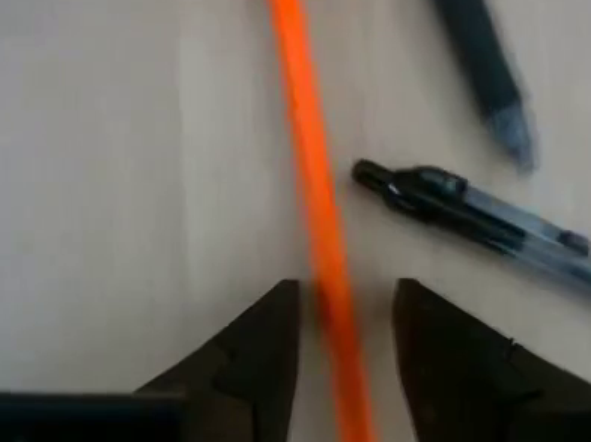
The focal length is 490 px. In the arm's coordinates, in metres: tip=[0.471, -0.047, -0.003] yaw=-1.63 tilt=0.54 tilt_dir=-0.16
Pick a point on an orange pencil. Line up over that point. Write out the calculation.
Orange pencil: at (315, 212)
Spot straight below the gripper: (348, 301)
Offset right in the picture ≈ -0.007 m
Offset up in the picture ≈ 0.020 m
Picture right, in the arm's axes = (cos(yaw), sin(yaw)) = (cos(-1.63), sin(-1.63)) = (-0.059, -0.998)
Picture up, in the arm's axes = (-sin(yaw), cos(yaw)) = (0.998, -0.059)
Move = offset right × picture right + offset up × picture up = -0.007 × (-0.059, -0.998) + 0.020 × (0.998, -0.059) = (0.020, 0.006) m
Goal = tip + move = (0.471, -0.047) + (0.020, 0.006) = (0.491, -0.041) m
Length of the move = √(0.020² + 0.006²) = 0.021 m
Already lined up (within 0.02 m)? 0.021 ≥ 0.02, so no
